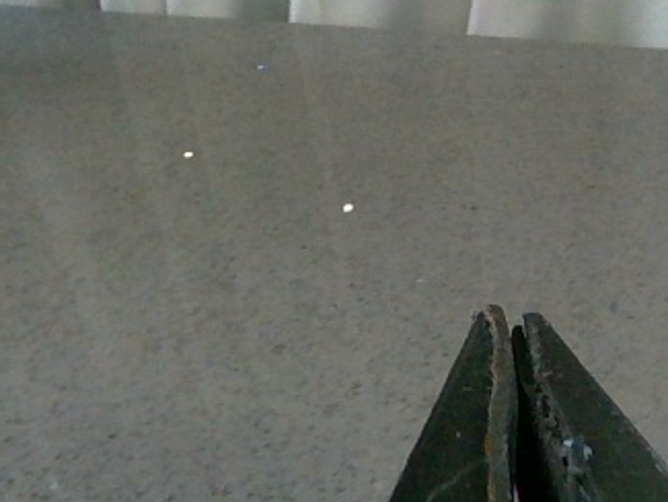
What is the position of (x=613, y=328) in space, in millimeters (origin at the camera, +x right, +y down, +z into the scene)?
(137, 38, 395)

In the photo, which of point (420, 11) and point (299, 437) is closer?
point (299, 437)

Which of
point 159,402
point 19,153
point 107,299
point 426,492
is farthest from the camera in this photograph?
point 19,153

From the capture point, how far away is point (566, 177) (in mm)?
498

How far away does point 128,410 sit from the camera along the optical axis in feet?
1.26

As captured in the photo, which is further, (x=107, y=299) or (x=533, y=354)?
(x=107, y=299)

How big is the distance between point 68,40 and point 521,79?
1.248 ft

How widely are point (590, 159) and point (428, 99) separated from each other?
0.434 ft

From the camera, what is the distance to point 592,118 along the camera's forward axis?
0.55m

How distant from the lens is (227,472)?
0.35 m

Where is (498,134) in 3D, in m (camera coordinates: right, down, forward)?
(0.111, -0.079, 0.543)

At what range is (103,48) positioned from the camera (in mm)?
686

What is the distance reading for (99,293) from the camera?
1.469 ft

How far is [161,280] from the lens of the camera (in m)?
0.45

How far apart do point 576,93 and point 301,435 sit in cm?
34.8

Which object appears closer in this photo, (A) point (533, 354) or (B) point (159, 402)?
(A) point (533, 354)

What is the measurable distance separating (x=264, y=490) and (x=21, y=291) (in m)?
0.19

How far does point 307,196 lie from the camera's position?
0.50 meters

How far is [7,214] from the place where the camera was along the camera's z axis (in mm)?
510

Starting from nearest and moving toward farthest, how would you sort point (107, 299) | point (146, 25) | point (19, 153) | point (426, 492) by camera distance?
1. point (426, 492)
2. point (107, 299)
3. point (19, 153)
4. point (146, 25)

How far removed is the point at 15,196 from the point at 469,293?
0.946 feet

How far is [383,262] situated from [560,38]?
0.31 m

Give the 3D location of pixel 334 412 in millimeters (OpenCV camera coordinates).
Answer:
(1, 70, 372)
